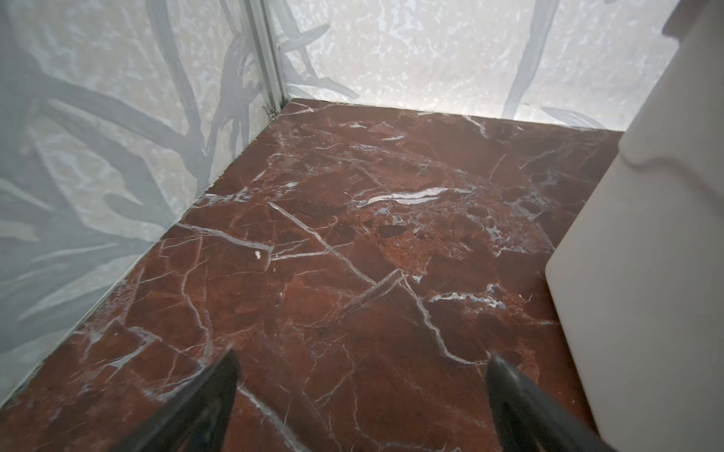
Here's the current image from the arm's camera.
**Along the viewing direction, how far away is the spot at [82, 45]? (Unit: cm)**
21.2

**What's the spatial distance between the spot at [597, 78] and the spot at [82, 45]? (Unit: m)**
0.575

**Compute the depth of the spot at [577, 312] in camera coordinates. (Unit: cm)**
15.9

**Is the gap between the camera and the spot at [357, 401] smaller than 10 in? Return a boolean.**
True

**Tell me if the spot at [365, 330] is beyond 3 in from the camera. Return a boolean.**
True

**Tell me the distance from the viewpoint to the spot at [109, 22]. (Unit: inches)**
8.9

